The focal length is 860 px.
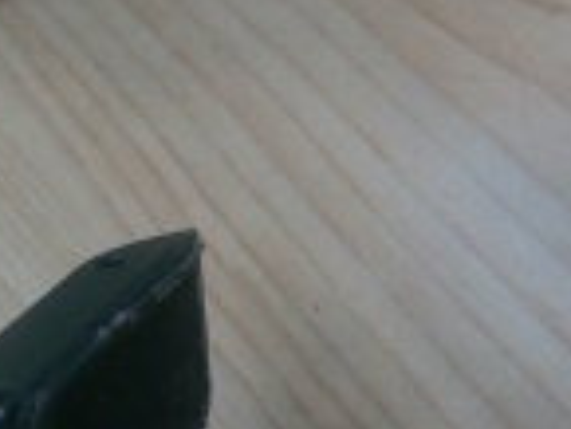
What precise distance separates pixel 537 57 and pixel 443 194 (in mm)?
33

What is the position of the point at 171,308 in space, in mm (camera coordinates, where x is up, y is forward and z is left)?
(-9, 88, 11)

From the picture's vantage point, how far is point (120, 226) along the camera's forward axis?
14.6 cm

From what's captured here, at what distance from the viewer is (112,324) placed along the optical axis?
0.257 feet

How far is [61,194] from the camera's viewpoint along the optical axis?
6.04 inches

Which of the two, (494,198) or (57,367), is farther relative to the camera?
(494,198)

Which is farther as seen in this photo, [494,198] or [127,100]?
[127,100]

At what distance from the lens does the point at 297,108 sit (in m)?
0.15

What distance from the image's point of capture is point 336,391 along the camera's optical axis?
12.0 cm

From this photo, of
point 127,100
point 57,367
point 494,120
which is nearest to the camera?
point 57,367

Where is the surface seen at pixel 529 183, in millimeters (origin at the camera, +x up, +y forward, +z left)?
(5, 131, -38)

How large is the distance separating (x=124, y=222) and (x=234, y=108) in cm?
2.7

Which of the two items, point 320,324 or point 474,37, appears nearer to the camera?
point 320,324

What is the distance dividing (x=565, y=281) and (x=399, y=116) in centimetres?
4.2

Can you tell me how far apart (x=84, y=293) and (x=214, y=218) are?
0.193 feet

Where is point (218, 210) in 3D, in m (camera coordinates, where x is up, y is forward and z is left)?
(0.001, 0.143, 0.010)

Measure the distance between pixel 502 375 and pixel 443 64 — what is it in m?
0.06

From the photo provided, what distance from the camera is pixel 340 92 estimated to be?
15.1 cm

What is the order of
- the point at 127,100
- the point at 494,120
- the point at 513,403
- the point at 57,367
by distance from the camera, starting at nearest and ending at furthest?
1. the point at 57,367
2. the point at 513,403
3. the point at 494,120
4. the point at 127,100

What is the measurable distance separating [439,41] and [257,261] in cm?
5.2

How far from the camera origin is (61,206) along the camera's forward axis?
0.499 ft

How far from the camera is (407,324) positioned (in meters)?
0.12

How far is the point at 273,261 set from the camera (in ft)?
0.44
